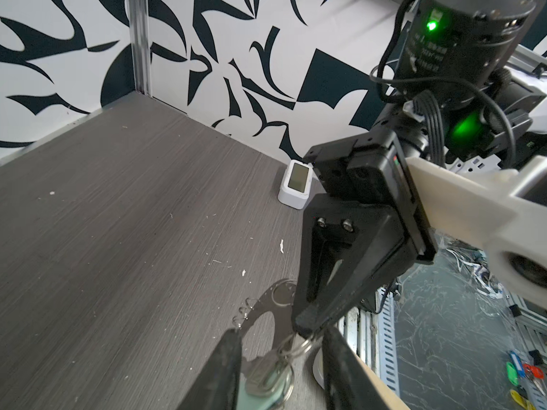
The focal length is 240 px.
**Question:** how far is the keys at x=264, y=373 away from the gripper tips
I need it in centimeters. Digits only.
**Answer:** 3.7

